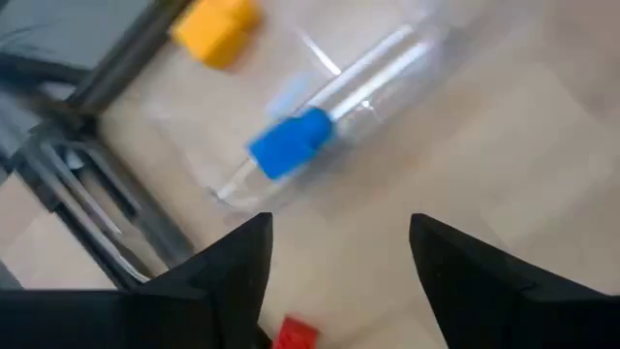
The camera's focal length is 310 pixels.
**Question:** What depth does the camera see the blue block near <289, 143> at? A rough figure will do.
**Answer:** About 22 centimeters from the camera.

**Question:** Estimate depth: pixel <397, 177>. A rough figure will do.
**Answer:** 24 centimeters, roughly.

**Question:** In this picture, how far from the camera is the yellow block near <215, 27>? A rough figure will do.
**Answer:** Looks like 21 centimeters.

